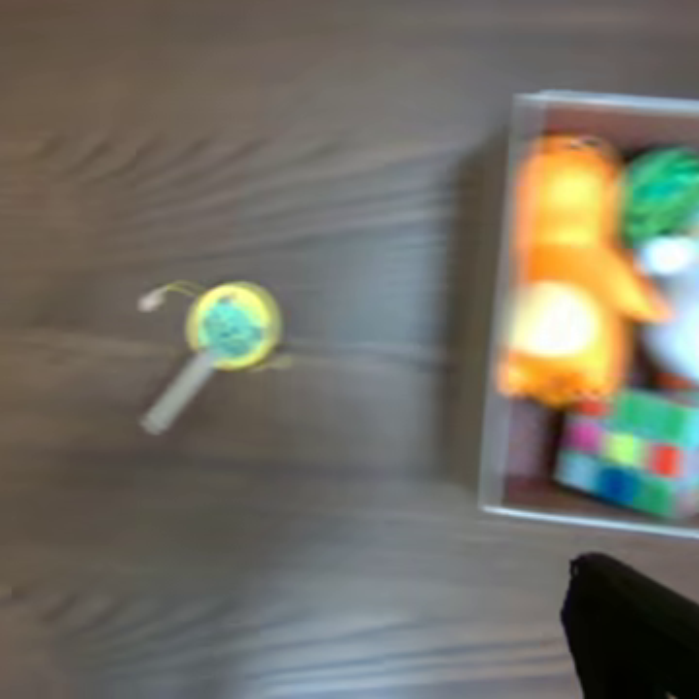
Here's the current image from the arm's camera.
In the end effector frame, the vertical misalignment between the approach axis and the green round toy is 1.2 cm up.
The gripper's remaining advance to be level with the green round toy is 26.4 cm.
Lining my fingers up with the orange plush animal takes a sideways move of 15.4 cm to the right.
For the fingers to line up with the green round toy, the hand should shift 21.4 cm to the right.
